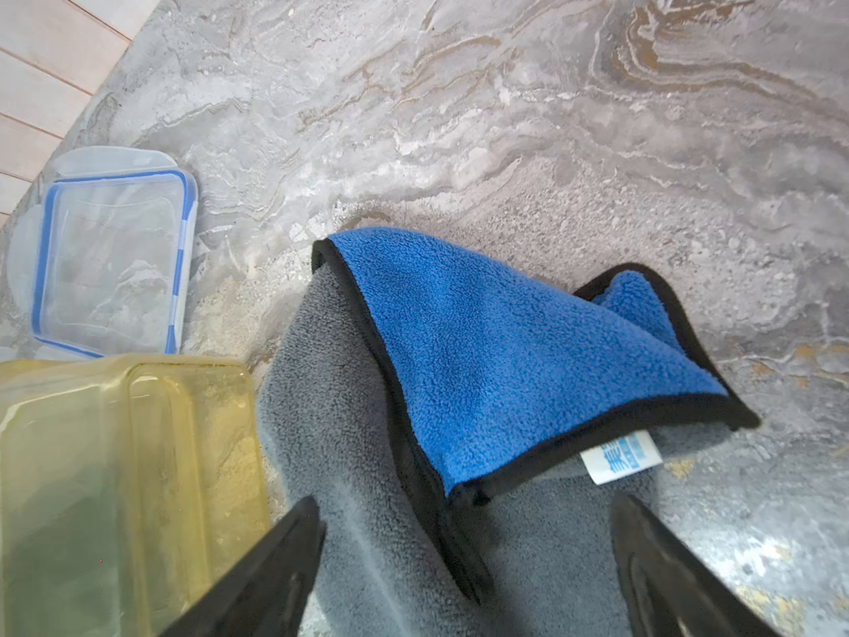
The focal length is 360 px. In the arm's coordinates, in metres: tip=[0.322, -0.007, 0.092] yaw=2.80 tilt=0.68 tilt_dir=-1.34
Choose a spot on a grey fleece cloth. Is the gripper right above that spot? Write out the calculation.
Grey fleece cloth: pixel (386, 589)
Where the gripper would land: (515, 471)
Error right in the image: about -0.052 m
Error up in the image: about -0.048 m
Image right, in the arm's axes = (cos(yaw), sin(yaw)) = (cos(2.80), sin(2.80)) = (-0.942, 0.335)
Image up, in the arm's axes = (-sin(yaw), cos(yaw)) = (-0.335, -0.942)
Move = error right * image right + error up * image up = -0.052 * (-0.942, 0.335) + (-0.048) * (-0.335, -0.942) = (0.065, 0.028) m
New position = tip + move = (0.322, -0.007) + (0.065, 0.028) = (0.387, 0.021) m
Distance to move = sqrt(0.065^2 + 0.028^2) = 0.071 m
Lined up (within 0.02 m)? 0.071 >= 0.02, so no
